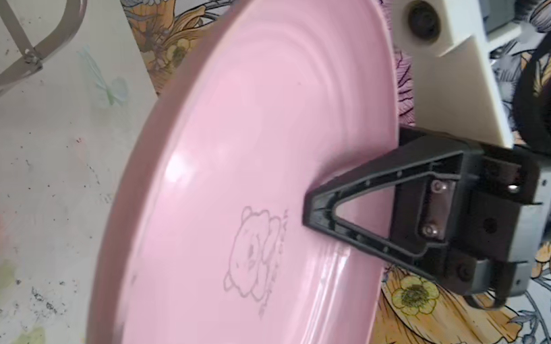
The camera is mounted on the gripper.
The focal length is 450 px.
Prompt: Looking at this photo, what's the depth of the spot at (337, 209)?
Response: The spot at (337, 209) sits about 23.0cm away.

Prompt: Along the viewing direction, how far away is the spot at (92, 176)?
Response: Depth: 48.0cm.

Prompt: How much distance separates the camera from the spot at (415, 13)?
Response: The depth is 24.2cm.

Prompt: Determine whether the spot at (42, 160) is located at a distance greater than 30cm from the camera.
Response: yes

